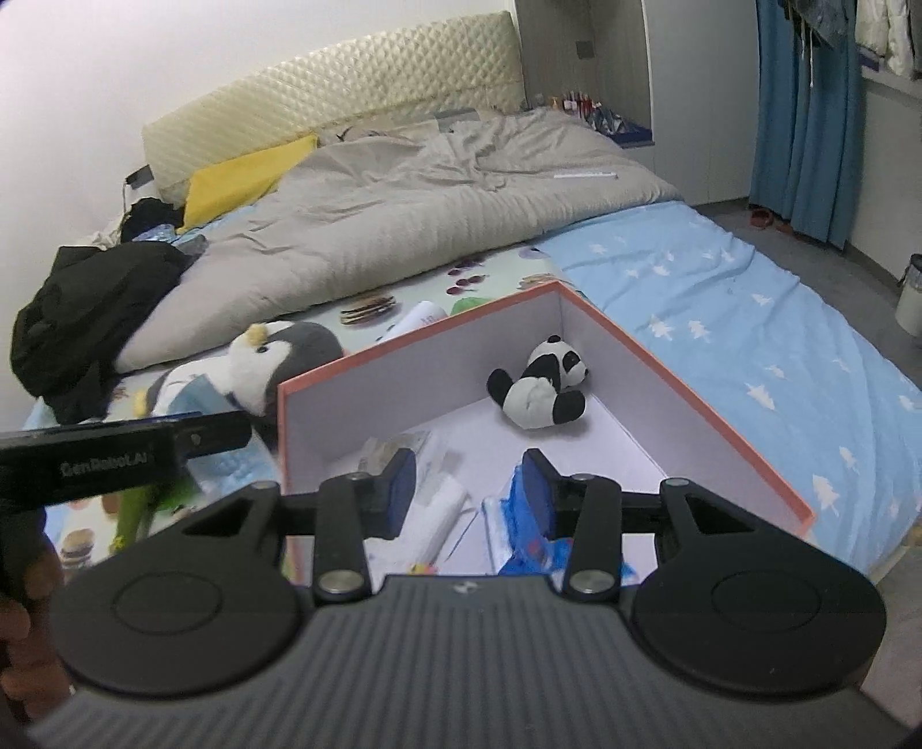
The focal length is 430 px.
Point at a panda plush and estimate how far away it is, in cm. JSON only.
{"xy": [536, 401], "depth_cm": 41.4}
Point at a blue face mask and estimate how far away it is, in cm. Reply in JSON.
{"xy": [219, 474], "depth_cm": 42.3}
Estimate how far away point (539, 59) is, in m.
1.660
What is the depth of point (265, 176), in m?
1.498
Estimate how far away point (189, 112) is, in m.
1.420
